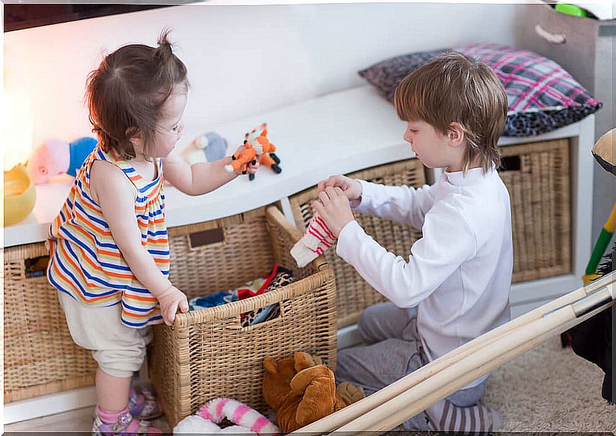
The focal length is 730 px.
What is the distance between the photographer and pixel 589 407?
1.49m

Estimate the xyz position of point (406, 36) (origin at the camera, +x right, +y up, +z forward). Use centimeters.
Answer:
(27, 49, 198)

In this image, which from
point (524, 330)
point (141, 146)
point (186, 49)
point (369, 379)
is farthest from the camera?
point (186, 49)

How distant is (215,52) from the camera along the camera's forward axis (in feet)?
5.87

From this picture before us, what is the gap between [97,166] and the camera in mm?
1269

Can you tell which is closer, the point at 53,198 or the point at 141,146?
the point at 141,146

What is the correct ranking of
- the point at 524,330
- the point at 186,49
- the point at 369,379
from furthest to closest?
1. the point at 186,49
2. the point at 369,379
3. the point at 524,330

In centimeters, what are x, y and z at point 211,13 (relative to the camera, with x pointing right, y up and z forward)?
(-23, 49, 175)

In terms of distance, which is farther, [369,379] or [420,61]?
[420,61]

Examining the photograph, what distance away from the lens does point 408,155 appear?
1637 mm

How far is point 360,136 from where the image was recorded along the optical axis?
1680mm

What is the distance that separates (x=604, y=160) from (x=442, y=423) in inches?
23.0

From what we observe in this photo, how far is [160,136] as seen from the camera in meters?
1.24

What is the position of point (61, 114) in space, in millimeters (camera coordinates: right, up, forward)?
(-563, 237, 1662)

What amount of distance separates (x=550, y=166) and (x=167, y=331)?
993mm

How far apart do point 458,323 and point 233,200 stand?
0.52 meters

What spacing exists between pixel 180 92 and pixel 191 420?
601mm

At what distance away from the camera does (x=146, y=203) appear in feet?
4.26

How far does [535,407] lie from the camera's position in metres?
1.51

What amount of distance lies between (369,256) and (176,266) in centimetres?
48

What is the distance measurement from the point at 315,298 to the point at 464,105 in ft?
1.49

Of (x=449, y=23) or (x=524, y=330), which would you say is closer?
(x=524, y=330)

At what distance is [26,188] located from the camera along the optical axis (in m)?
1.44
